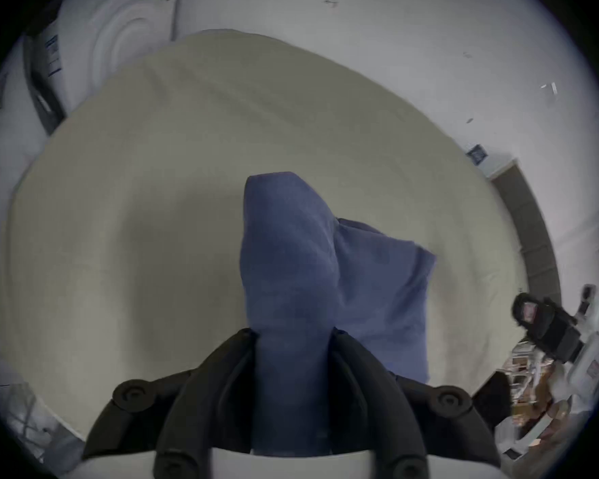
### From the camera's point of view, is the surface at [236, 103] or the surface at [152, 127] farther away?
the surface at [236, 103]

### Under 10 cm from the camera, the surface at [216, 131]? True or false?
false

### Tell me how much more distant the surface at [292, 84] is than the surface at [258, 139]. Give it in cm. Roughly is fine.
about 10 cm

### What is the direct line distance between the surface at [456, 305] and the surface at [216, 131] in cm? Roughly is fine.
about 44 cm

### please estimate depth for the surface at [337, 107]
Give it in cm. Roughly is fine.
about 32 cm

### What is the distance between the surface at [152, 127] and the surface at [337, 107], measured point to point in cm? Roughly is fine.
about 32 cm

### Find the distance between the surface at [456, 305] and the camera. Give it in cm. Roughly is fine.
about 24 cm

